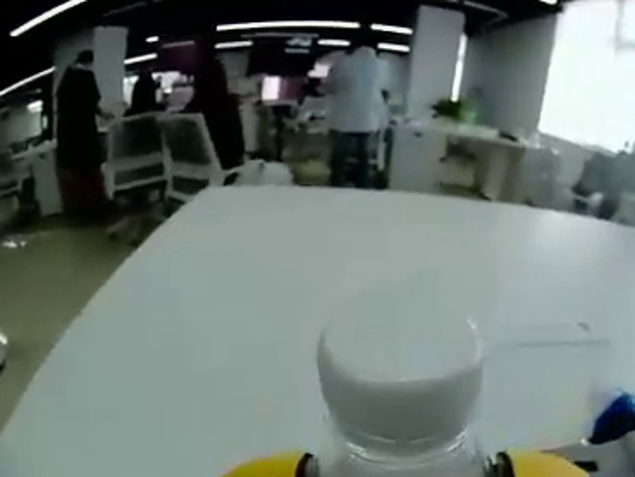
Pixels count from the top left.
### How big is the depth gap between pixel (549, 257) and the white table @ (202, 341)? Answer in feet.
Seen from the camera, pixel (549, 257) lies further off than the white table @ (202, 341) by about 0.7 feet.

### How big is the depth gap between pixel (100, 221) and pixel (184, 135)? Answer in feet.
Seen from the camera, pixel (100, 221) lies further off than pixel (184, 135) by about 3.4 feet.

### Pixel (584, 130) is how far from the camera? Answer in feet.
The camera is separated from pixel (584, 130) by 9.3 feet.

